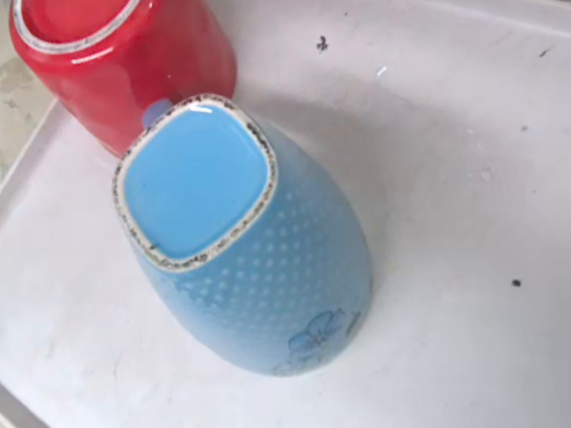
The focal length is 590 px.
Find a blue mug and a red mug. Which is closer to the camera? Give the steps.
Blue mug: pixel (238, 218), depth ≈ 18.6 cm
Red mug: pixel (121, 39), depth ≈ 25.1 cm
Comparison: 18.6 < 25.1
Closer to the camera: blue mug
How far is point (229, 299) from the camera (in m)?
0.196
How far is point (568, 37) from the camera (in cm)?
26.4
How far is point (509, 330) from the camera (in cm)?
23.1
